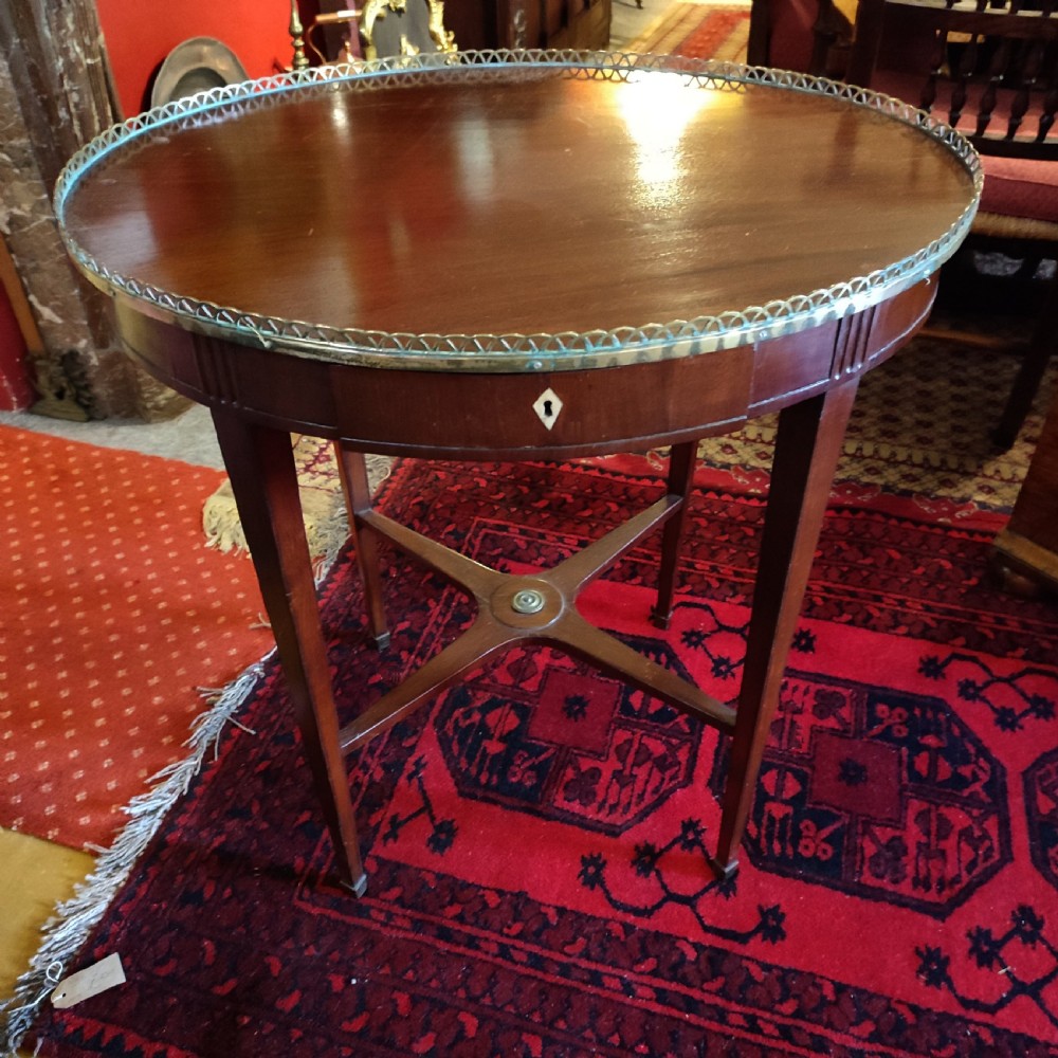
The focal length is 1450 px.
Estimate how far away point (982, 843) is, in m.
1.66
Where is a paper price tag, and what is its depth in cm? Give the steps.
Position in the image: (89, 982)
Opposite edges: (52, 1002), (121, 964)
Apparent size = sqrt((121 - 52)^2 + (1002 - 964)^2) = 79 px
Physical size: about 8.3 cm
Distance = focal length * physical size / apparent size = 1450 * 8.3 / 79 = 152.3 cm
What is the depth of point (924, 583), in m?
2.06
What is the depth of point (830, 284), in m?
1.14
